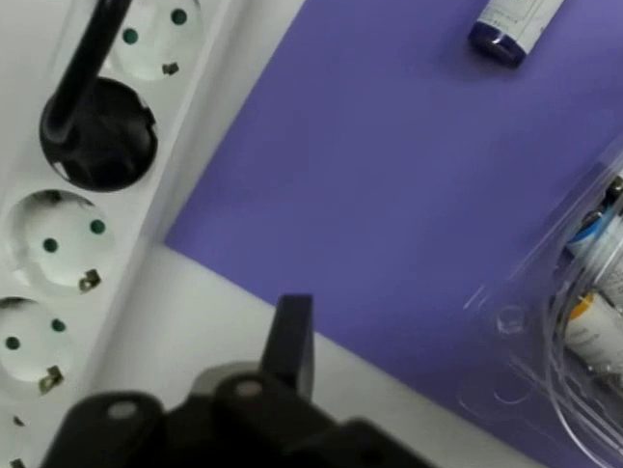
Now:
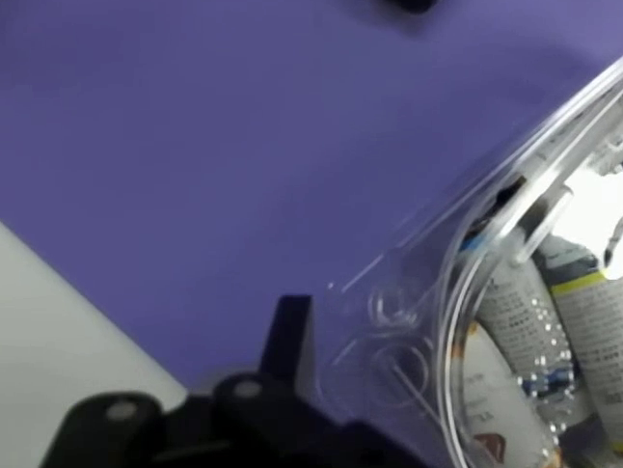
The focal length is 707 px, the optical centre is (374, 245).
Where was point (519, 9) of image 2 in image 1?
[602, 23]
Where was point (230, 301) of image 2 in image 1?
[411, 312]
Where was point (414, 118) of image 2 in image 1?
[523, 145]
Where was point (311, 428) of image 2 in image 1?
on the gripper
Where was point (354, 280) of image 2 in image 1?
[497, 279]
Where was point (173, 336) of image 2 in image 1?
[377, 343]
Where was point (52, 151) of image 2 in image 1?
[273, 241]
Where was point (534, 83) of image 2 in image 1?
out of view
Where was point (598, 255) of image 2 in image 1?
out of view
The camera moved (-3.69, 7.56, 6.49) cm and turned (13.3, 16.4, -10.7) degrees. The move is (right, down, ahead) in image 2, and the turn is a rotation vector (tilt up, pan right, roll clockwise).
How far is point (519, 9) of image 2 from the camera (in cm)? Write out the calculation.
Same point in image 1: (602, 23)
Lens distortion: small
With the camera's turn undone = (602, 23) rotated by (-13.3, -16.4, 10.7) degrees = (407, 224)
Disparity in y = 224 − 9 = 215 px
Pixels from centre = 224 − 245 = -21 px
Depth = (focal length × move down − pixels from centre × move ahead) ÷ disparity = (707 × 7.56 − (-21) × 6.49) ÷ 215 = (5344.92 − (-136.29)) ÷ 215 = 5481.21 ÷ 215 = 25.5 cm
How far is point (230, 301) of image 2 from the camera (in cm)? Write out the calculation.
Same point in image 1: (411, 312)
Lens distortion: small
With the camera's turn undone = (411, 312) rotated by (-13.3, -16.4, 10.7) degrees = (171, 476)
Disparity in y = 476 − 301 = 175 px
Pixels from centre = 476 − 245 = 231 px
Depth = (focal length × move down − pixels from centre × move ahead) ÷ disparity = (707 × 7.56 − 231 × 6.49) ÷ 175 = (5344.92 − 1499.19) ÷ 175 = 3845.73 ÷ 175 = 22.0 cm
